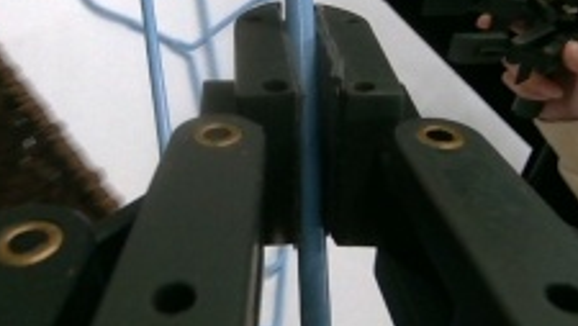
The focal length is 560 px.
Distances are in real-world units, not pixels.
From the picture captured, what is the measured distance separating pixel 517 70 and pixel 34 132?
1.307ft

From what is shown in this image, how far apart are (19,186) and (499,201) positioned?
209 millimetres

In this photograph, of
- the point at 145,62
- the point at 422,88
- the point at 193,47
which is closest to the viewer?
the point at 145,62

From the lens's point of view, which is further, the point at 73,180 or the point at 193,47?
the point at 193,47

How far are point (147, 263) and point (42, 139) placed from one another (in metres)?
0.163

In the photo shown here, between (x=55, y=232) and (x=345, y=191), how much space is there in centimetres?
4.6

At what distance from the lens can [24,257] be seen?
0.202 feet

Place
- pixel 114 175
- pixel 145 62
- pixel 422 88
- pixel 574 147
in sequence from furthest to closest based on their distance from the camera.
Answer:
pixel 422 88, pixel 574 147, pixel 145 62, pixel 114 175

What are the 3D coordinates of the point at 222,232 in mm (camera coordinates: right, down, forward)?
(-7, 8, 62)

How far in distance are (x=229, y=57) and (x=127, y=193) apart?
0.168 meters

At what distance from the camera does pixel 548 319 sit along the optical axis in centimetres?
5.4

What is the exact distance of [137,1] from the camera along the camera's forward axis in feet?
1.413

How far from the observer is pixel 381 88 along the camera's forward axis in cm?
8.7

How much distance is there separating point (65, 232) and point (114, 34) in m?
0.364

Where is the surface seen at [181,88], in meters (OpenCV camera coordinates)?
(-0.081, -0.056, 0.409)

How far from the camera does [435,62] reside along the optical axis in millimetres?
651

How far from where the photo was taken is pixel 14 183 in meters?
0.228

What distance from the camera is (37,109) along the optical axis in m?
0.200

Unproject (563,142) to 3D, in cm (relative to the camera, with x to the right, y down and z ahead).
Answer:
(24.3, -1.9, 50.3)

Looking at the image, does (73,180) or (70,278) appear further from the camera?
(73,180)

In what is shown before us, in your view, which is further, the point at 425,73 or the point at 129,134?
the point at 425,73

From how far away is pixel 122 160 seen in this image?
1.144 ft

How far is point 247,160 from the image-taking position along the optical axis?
74 millimetres
